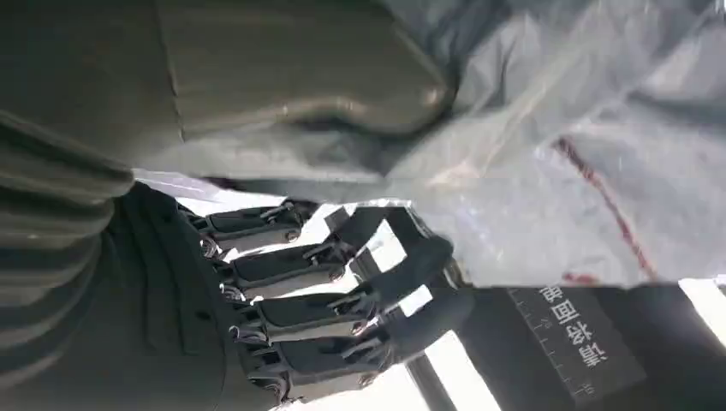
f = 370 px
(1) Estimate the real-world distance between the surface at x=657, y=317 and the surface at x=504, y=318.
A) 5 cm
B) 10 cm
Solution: B)
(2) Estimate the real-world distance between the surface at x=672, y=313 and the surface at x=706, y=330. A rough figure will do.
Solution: 2 cm
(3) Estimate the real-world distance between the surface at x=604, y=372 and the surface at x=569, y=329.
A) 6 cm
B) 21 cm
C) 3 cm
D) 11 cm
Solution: C)
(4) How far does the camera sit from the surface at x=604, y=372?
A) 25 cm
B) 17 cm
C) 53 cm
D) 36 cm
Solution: A)
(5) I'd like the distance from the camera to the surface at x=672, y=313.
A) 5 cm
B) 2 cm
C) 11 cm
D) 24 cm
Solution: D)
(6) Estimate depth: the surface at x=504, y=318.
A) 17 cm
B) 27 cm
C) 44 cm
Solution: B)
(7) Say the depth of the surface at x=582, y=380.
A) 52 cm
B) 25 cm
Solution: B)
